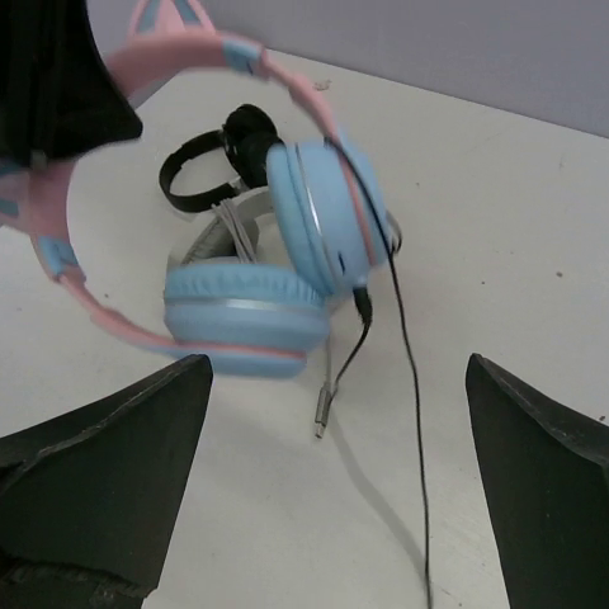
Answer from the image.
Question: Would the gripper's fingertips need to travel more than 10 centimeters in a straight line to reach the pink headband located at [173, 34]? Reply YES or NO.
Answer: YES

Question: Imagine someone sliding the light blue ear cup located at [334, 273] over to the pink headband located at [173, 34]. Right or left, in the image?
Answer: left

Question: Direction in the image for moving the light blue ear cup located at [334, 273] to the pink headband located at [173, 34]? Answer up or down.
Answer: up

